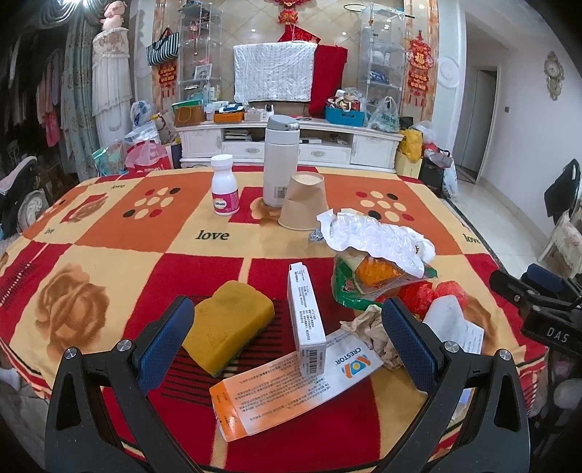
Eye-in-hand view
100 inches — is the point at 187,78 closer than that to the camera?
Yes.
How much is the distance from the point at 290,54 to the point at 136,151? Use a full sentence.
Between the point at 290,54 and the point at 136,151, the distance is 61 inches.
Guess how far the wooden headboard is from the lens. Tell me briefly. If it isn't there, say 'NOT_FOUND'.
NOT_FOUND
distance from camera to the upright white box? Use a full sentence. If it isn't there, say 'NOT_FOUND'.
From the viewpoint of this photo, the upright white box is 7 inches away.
